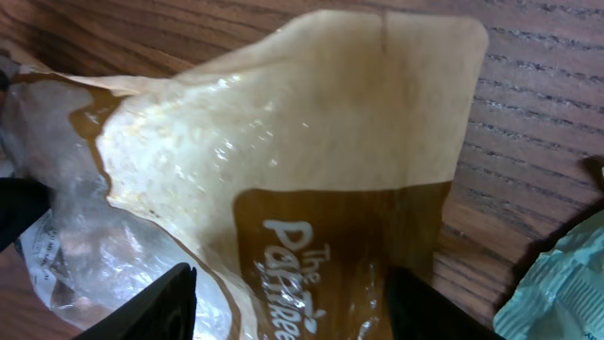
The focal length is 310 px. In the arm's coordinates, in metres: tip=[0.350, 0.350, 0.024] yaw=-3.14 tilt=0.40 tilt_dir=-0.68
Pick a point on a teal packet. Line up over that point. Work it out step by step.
Teal packet: pixel (552, 311)
Spot straight below the gripper: (311, 260)
Offset right in the picture ~ 0.072 m
Offset up in the picture ~ -0.004 m
Picture right, in the arm's axes = (cos(yaw), sin(yaw)) = (cos(-3.14), sin(-3.14)) = (-1.000, -0.002)
Picture up, in the arm's axes = (-sin(yaw), cos(yaw)) = (0.002, -1.000)
Move = offset right * picture right + offset up * picture up = 0.072 * (-1.000, -0.002) + (-0.004) * (0.002, -1.000) = (-0.072, 0.004) m
New position = tip + move = (0.350, 0.350) + (-0.072, 0.004) = (0.278, 0.354) m
Distance to move = sqrt((-0.072)**2 + 0.004**2) = 0.072 m
Lined up already (within 0.02 m)? 0.072 >= 0.02, so no
